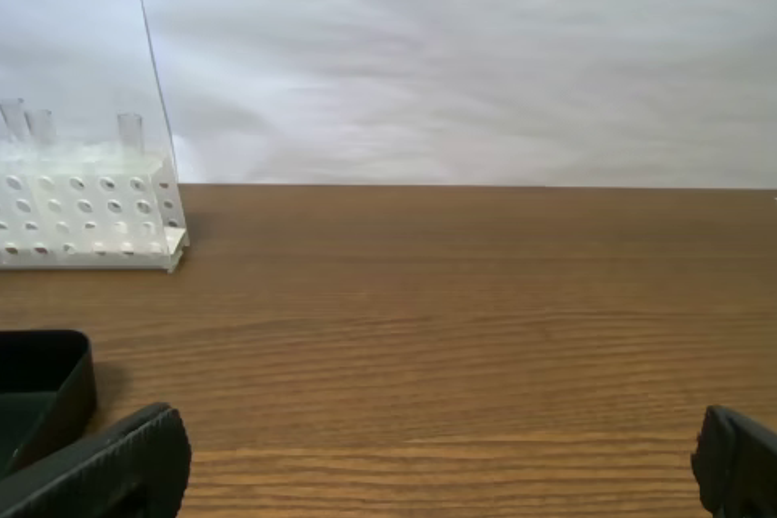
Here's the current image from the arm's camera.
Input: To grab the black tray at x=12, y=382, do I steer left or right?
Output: Left, I think.
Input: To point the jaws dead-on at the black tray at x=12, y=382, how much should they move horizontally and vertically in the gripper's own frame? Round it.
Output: You'd move 26 cm to the left and 14 cm down.
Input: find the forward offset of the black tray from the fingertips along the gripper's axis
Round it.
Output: Still 17 cm.
